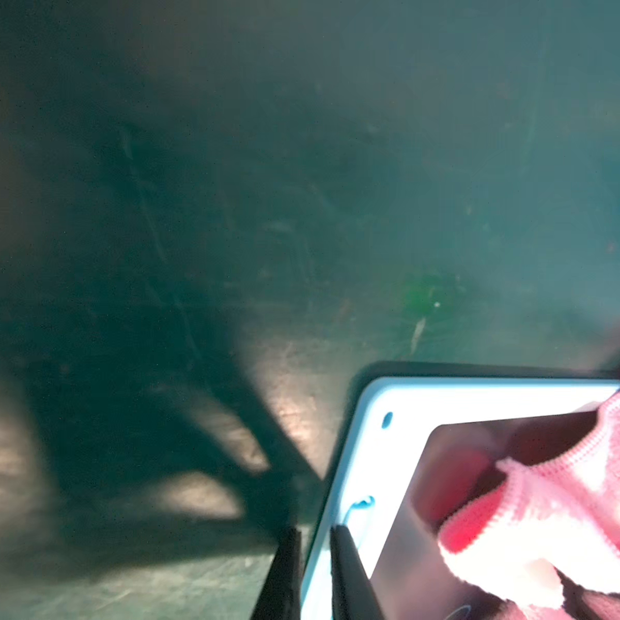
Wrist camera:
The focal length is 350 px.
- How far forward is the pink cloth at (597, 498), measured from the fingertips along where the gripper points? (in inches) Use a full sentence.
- Only counting the approach direction, the pink cloth at (597, 498) is forward of the fingertip plane by 1.3 in.
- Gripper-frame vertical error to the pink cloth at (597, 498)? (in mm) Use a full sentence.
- In the gripper's own frame, the vertical correction needed to align with the pink cloth at (597, 498) is 39 mm down.
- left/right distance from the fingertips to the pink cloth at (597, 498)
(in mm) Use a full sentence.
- Laterally, the pink cloth at (597, 498) lies away from the gripper tips by 114 mm to the right.
